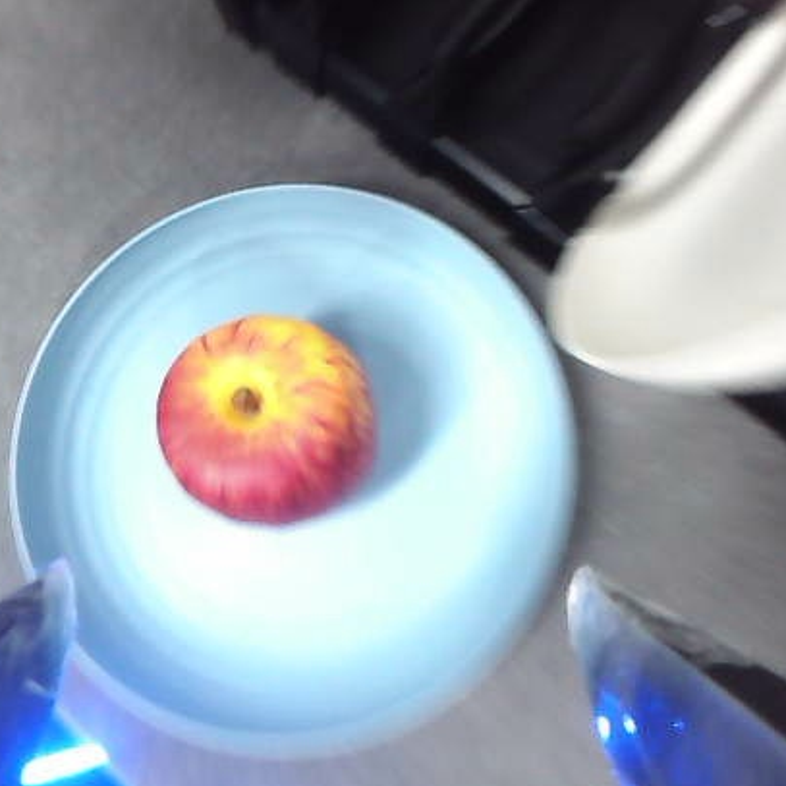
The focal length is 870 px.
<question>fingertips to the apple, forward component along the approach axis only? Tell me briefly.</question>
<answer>4.9 inches ahead.</answer>
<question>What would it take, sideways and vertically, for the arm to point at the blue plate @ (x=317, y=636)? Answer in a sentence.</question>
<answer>You'd go 0.1 inches to the left and 4.3 inches down.</answer>
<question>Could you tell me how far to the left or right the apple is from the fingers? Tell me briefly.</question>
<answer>0.7 inches to the left or so.</answer>
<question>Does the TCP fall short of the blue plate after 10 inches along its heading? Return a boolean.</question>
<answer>False</answer>
